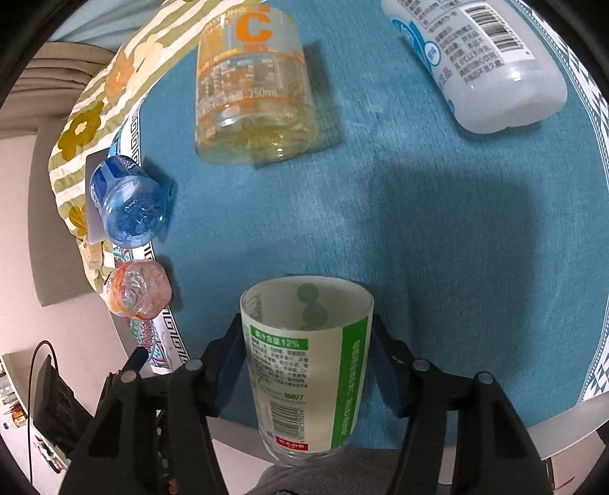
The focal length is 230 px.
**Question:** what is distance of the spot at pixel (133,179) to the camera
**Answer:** Approx. 143 millimetres.

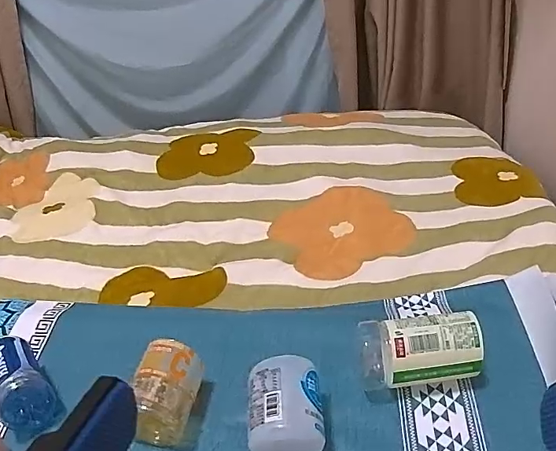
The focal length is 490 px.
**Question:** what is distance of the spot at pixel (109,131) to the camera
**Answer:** Approx. 1690 millimetres.

